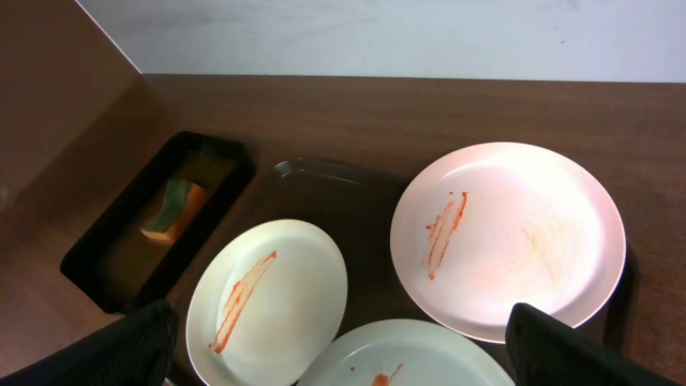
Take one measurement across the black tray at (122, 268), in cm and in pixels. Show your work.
Actual size ≈ 28.4 cm
Edge pixels: (92, 300), (234, 143)
Apparent size = √((234 - 92)² + (300 - 143)²) = 212 px
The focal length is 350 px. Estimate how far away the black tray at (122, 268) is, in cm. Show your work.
Depth = focal length · actual size / apparent size = 350 · 28.4 / 212 = 46.9 cm
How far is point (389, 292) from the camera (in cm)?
33.9
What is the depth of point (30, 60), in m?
0.745
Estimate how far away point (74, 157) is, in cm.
76.1
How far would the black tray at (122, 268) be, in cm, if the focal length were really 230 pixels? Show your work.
Depth = focal length · actual size / apparent size = 230 · 28.4 / 212 = 30.8 cm
